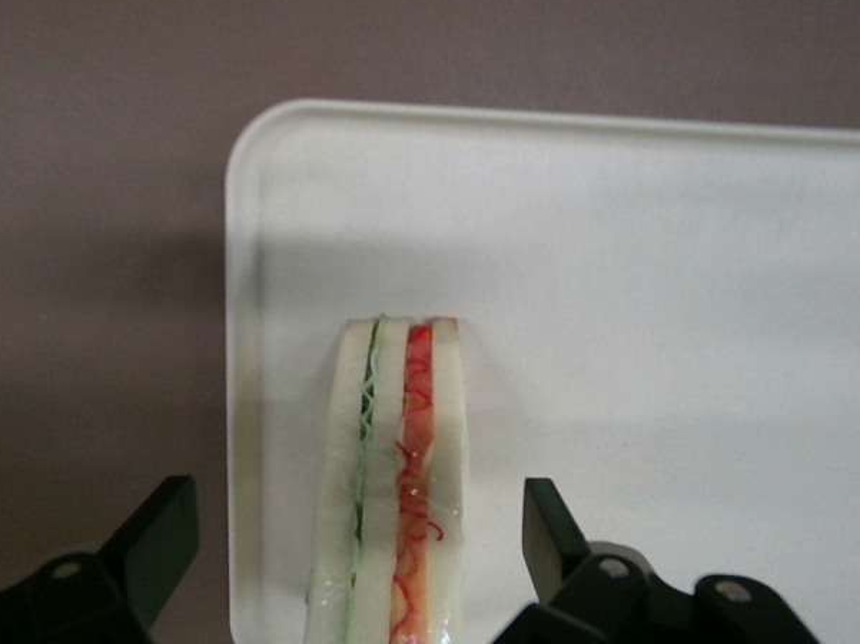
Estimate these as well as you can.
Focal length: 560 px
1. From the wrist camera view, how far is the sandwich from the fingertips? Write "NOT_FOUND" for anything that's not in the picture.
2.0 centimetres.
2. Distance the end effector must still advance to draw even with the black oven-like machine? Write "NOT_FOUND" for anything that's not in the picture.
NOT_FOUND
